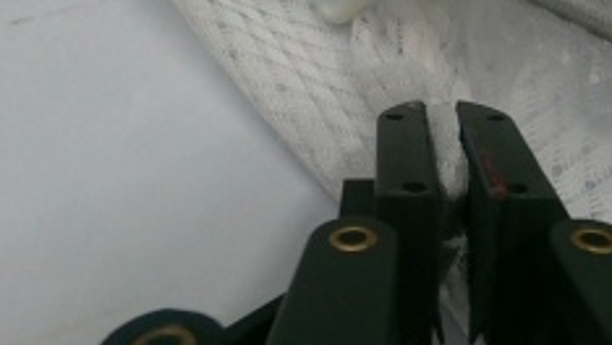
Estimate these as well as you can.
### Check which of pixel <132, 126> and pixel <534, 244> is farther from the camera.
pixel <132, 126>

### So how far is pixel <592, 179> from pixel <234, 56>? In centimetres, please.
7.6 centimeters

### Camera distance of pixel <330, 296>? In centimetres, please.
6.3 centimeters

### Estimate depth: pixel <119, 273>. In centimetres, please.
11.1 centimeters

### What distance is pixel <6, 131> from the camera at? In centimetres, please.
12.5 centimeters

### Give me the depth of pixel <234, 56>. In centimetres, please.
11.2 centimeters

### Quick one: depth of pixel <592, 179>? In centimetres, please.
10.9 centimeters

